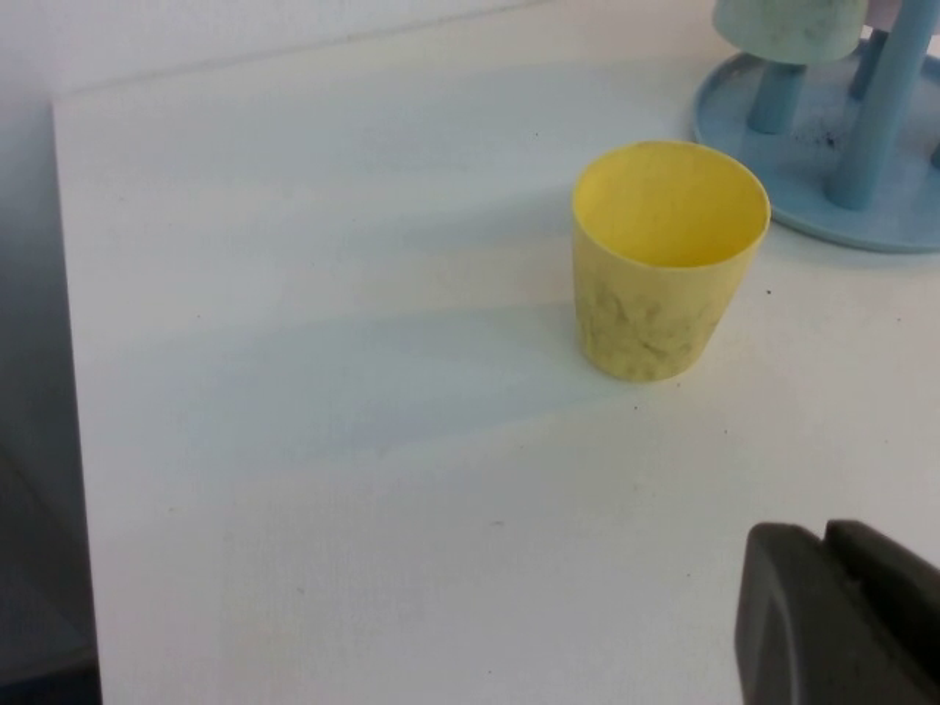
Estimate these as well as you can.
the yellow cup at pixel column 670, row 213_width: 74 millimetres.
true length of the yellow cup at pixel column 670, row 213: 105 millimetres.
